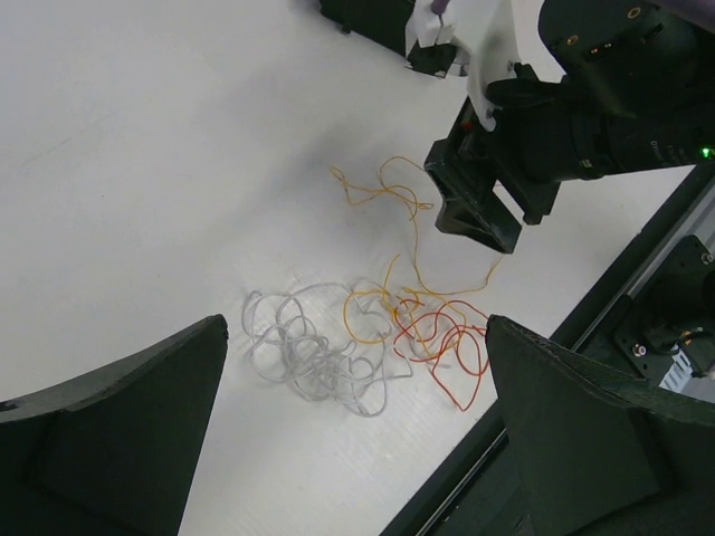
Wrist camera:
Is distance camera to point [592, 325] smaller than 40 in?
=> yes
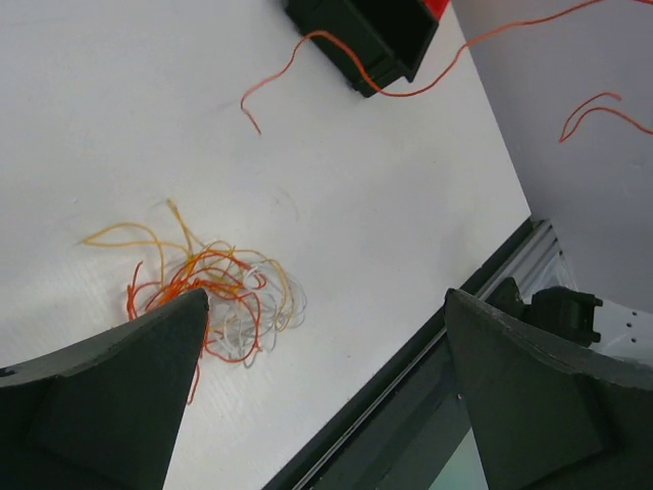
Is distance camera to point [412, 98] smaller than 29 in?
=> yes
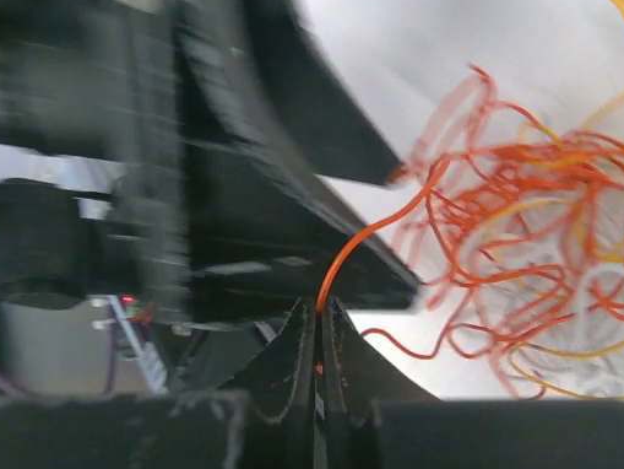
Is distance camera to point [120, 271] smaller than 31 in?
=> yes
